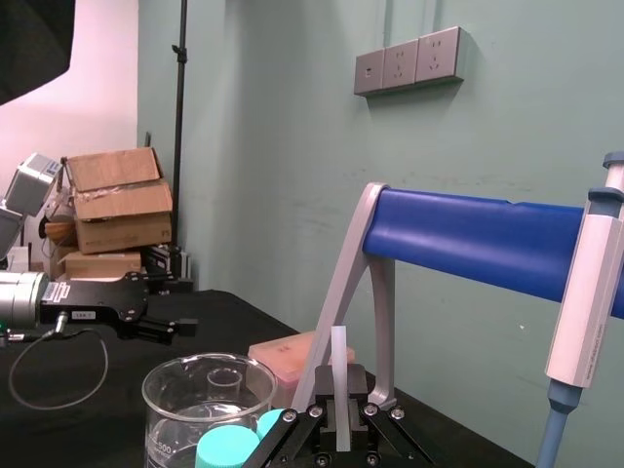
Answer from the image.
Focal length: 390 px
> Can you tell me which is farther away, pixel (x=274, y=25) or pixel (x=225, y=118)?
Pixel (x=225, y=118).
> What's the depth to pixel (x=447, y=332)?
2.5 feet.
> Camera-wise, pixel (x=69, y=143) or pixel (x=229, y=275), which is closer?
Pixel (x=229, y=275).
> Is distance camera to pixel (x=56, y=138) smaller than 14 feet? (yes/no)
Yes.
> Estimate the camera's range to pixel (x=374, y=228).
1.3 feet.
